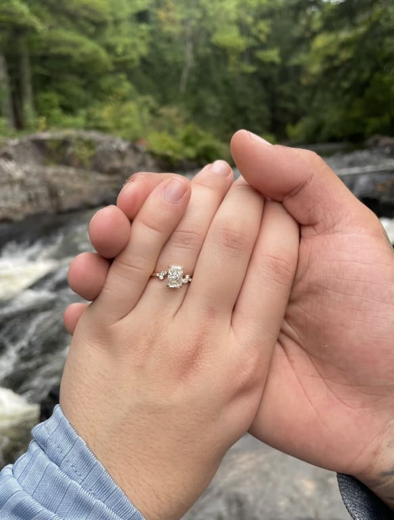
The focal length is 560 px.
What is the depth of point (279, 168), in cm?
26.0
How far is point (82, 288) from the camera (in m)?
0.255
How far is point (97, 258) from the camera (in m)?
0.257
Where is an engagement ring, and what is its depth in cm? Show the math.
Location: (174, 277)
Edge pixels: (153, 273), (192, 279)
Size in pixels = √((192 - 153)² + (279 - 273)²) = 39 px
Real size ≈ 1.8 cm
Distance from the camera = focal length × real size / size in pixels = 560 × 1.8 / 39 = 25.8 cm
